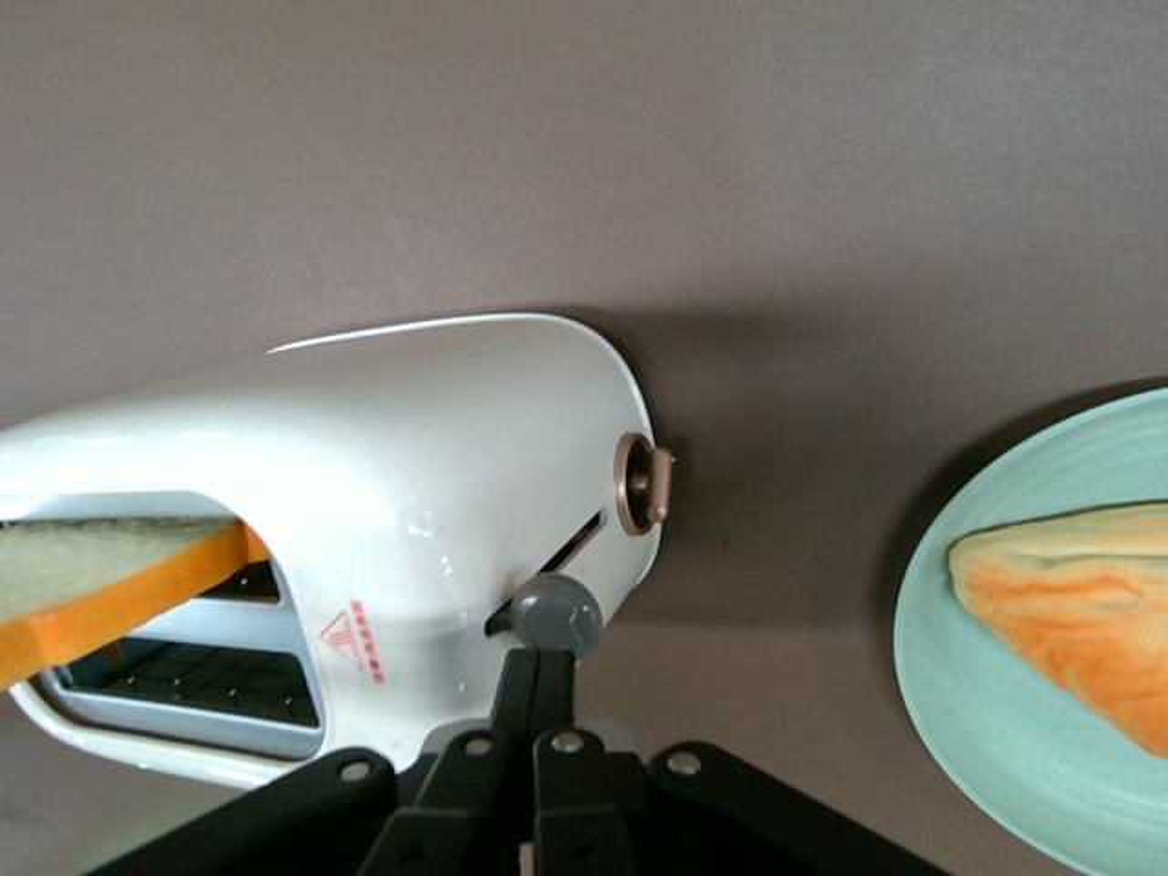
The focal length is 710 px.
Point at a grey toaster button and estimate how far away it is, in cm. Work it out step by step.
Position in the image: (557, 615)
Edge pixels: (511, 600), (603, 626)
Size in pixels = sqrt((603 - 511)^2 + (626 - 600)^2) = 96 px
True size: about 2.4 cm
Depth = focal length * true size / size in pixels = 710 * 2.4 / 96 = 17.8 cm
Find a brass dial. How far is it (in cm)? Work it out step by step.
Position in the image: (643, 486)
Edge pixels: (643, 437), (643, 533)
Size in pixels = 533 - 437 = 96 px
True size: about 3.8 cm
Depth = focal length * true size / size in pixels = 710 * 3.8 / 96 = 28.1 cm
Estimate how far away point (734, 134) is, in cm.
26.4
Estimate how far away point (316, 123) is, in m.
0.329
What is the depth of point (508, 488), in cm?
20.0
